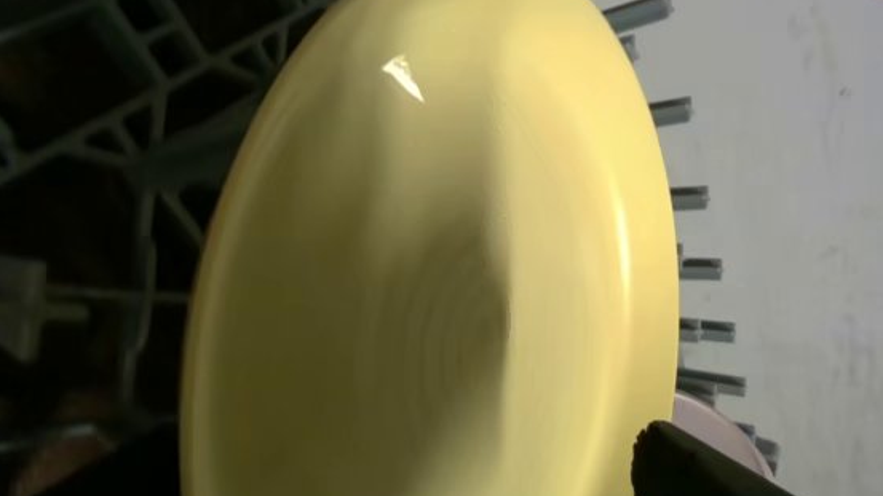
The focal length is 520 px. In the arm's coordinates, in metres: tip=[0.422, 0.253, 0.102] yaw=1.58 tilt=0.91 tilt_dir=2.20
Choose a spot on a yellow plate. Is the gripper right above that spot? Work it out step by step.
Yellow plate: pixel (430, 356)
Going straight down, the gripper lands at: (180, 376)
Offset right in the picture ~ 0.027 m
Offset up in the picture ~ 0.013 m
Picture right, in the arm's axes = (cos(yaw), sin(yaw)) = (cos(1.58), sin(1.58)) = (-0.009, 1.000)
Picture up, in the arm's axes = (-sin(yaw), cos(yaw)) = (-1.000, -0.009)
Move = offset right * picture right + offset up * picture up = 0.027 * (-0.009, 1.000) + 0.013 * (-1.000, -0.009) = (-0.013, 0.027) m
Goal = tip + move = (0.422, 0.253) + (-0.013, 0.027) = (0.409, 0.280) m
Length of the move = sqrt((-0.013)**2 + 0.027**2) = 0.030 m
Lined up (within 0.02 m)? 0.030 >= 0.02, so no
